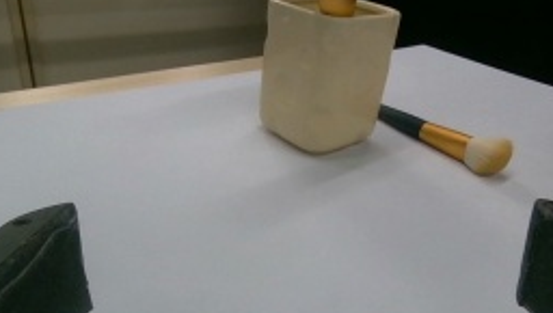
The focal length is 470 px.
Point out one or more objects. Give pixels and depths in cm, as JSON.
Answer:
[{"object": "cream square cup", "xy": [327, 70], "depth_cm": 34.3}]

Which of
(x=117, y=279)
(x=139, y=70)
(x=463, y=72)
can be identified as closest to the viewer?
(x=117, y=279)

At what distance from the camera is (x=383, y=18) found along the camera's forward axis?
351 mm

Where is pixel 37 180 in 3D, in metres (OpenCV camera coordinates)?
(-0.162, 0.016, 0.309)

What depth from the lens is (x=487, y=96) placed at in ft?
1.822

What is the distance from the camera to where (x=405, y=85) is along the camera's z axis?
0.565m

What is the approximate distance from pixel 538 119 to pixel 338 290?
371 millimetres

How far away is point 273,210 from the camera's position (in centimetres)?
30.6

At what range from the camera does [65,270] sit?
0.082 metres

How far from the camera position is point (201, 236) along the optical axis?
0.903 ft

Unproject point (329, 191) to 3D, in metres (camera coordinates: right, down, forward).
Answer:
(0.037, 0.025, 0.336)

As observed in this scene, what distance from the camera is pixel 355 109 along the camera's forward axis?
375 mm

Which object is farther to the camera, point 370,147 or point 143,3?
point 143,3

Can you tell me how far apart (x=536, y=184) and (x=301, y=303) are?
24.5 cm

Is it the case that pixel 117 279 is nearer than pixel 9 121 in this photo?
Yes

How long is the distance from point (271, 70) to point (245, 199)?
0.383ft

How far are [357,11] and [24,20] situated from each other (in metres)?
1.299

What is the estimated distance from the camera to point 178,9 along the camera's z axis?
1.699 meters
